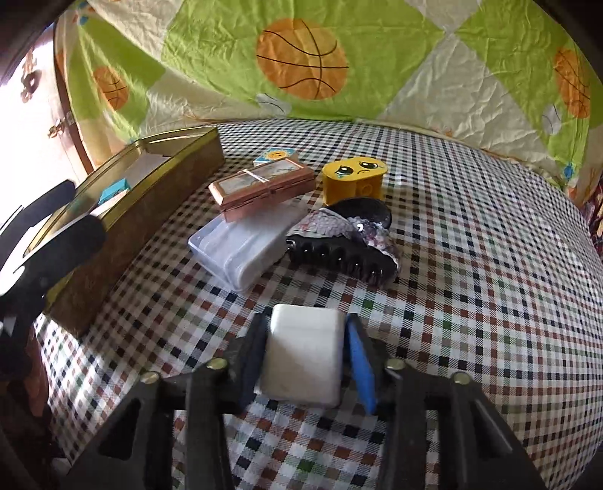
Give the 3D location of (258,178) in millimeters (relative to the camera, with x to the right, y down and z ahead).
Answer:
(-32, -57, 155)

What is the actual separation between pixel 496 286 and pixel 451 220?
77mm

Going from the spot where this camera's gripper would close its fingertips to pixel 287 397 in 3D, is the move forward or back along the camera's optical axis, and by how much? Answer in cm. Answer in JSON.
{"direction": "back", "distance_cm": 3.9}

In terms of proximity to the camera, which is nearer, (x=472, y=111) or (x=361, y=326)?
(x=361, y=326)

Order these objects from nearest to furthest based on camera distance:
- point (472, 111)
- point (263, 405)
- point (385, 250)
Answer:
1. point (263, 405)
2. point (385, 250)
3. point (472, 111)

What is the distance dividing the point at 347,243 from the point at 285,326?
0.197ft

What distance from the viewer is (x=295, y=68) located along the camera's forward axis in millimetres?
285

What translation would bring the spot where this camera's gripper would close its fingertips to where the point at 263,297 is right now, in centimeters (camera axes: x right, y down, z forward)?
(-2.7, -1.3, 1.4)

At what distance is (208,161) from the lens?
0.809 feet

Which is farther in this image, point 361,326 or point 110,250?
point 110,250

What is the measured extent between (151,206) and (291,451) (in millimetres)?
221

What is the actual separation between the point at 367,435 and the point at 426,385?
1.84 inches

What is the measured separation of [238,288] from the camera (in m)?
0.138

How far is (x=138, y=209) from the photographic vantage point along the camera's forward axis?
0.165m

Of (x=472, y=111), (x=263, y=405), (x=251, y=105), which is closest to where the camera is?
(x=263, y=405)

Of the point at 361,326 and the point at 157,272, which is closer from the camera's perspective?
the point at 361,326

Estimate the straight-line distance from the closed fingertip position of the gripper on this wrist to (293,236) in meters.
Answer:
0.053

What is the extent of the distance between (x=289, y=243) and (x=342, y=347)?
2.80 inches

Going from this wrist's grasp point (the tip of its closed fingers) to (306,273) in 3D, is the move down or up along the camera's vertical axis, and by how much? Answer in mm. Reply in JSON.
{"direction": "up", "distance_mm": 27}

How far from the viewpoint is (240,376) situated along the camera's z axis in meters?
0.072

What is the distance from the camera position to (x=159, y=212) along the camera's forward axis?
19.2cm

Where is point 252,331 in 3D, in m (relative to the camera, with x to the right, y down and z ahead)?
(-0.023, 0.032, 0.099)

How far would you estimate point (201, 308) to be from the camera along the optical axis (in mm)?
139

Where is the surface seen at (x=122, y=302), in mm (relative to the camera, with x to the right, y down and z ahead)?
(-146, 34, 142)

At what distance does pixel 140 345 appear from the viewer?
119mm

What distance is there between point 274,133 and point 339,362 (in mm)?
356

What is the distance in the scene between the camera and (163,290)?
14.7 centimetres
